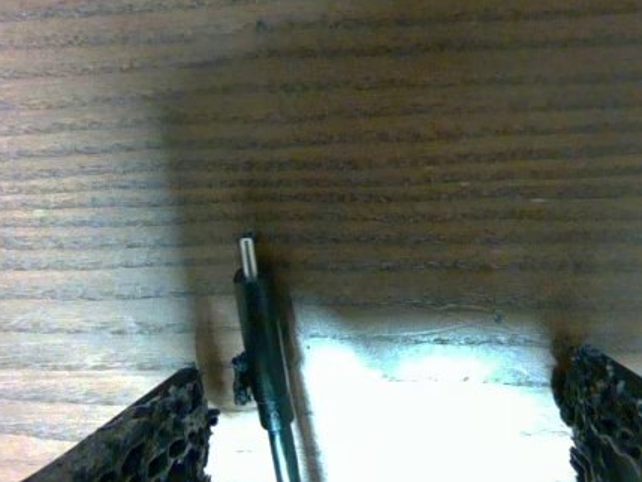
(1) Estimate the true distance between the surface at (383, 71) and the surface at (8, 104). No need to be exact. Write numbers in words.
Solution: Seven centimetres.
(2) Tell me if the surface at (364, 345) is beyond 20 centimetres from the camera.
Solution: No.
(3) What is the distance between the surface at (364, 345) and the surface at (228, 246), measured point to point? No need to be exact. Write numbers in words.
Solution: Three centimetres.
